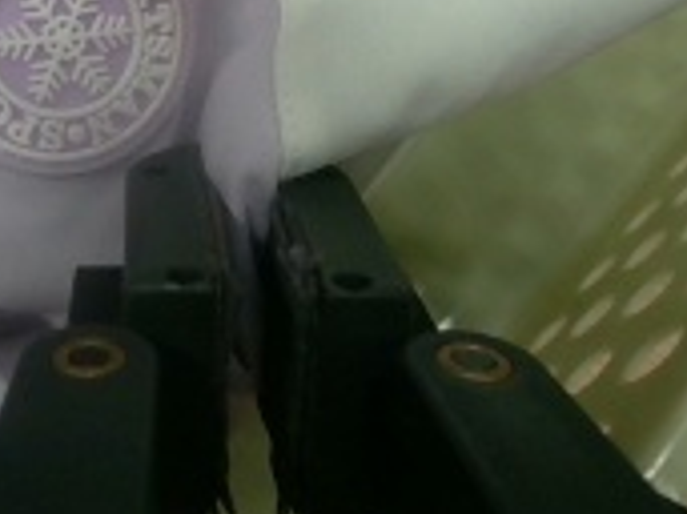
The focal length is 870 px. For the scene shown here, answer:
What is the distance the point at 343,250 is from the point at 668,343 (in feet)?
0.159

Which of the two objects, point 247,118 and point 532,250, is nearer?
point 247,118

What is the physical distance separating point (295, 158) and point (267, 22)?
0.016m

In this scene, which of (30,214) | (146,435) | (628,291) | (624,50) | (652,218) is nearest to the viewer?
(146,435)

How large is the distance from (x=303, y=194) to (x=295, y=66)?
1.4 cm

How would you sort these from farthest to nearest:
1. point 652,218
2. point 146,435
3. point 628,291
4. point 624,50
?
point 624,50, point 652,218, point 628,291, point 146,435

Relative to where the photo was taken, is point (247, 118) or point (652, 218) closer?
point (247, 118)

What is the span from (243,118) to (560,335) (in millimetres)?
86

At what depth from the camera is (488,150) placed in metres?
0.192

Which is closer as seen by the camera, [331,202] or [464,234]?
[331,202]

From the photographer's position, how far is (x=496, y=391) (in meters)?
0.072

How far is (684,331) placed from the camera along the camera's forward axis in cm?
11.4

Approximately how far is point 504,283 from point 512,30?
3.52 inches

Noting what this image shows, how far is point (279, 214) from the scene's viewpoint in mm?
95

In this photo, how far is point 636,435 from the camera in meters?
0.102

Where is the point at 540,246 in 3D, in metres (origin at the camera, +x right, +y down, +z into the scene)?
(0.038, -0.002, 0.187)

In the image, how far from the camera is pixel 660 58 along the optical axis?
0.679 ft

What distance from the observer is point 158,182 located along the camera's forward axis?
0.094m

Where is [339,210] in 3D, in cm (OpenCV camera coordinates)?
(-0.1, -0.5, 9.4)

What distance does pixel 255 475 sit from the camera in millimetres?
156

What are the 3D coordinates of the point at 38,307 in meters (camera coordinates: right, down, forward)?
(-0.035, 0.006, 0.097)

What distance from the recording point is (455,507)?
6.6 centimetres
